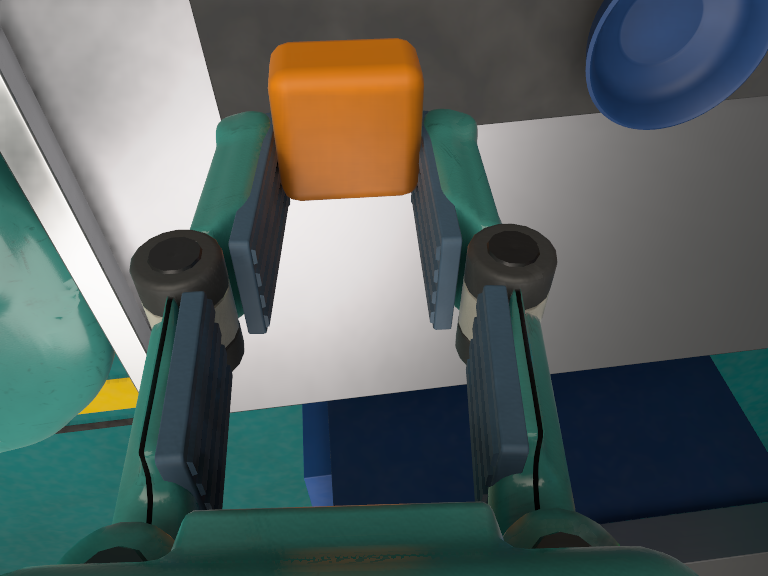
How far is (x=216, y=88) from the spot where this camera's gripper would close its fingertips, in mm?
280

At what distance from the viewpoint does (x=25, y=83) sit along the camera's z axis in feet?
1.194

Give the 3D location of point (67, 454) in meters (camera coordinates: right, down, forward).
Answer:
(-1.181, 0.621, 2.323)

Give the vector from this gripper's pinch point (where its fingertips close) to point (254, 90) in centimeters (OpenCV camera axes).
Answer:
(-7.2, -10.1, 24.8)

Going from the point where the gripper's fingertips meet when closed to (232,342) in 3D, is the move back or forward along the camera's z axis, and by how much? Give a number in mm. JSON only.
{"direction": "back", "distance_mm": 22}

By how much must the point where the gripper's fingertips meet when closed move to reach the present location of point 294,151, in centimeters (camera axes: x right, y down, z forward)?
(-1.0, -0.7, -1.1)

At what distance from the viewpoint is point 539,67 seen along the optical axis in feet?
1.288

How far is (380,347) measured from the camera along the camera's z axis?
0.586 metres

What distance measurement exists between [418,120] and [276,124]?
2.8cm

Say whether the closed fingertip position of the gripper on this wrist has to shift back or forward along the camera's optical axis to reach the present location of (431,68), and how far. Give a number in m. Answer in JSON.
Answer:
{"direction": "forward", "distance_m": 0.250}

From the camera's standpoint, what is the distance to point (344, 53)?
120mm

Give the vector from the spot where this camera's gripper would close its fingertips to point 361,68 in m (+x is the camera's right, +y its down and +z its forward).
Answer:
(0.003, -0.021, -0.019)

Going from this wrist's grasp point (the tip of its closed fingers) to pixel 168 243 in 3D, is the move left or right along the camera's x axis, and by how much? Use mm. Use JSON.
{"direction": "left", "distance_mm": 28}

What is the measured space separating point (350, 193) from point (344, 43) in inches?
1.17

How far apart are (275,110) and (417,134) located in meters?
0.028

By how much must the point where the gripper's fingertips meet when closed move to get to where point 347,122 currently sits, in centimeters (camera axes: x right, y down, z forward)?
(0.0, -1.2, -1.4)

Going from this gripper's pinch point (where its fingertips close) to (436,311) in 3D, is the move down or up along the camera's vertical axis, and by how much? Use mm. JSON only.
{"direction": "down", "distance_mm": 24}

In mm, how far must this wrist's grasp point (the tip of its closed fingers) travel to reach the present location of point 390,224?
346

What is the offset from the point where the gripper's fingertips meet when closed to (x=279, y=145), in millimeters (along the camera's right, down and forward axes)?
(-13, -9, -10)

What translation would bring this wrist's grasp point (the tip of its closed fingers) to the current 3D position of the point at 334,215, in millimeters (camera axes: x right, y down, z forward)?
(-30, -34, 332)
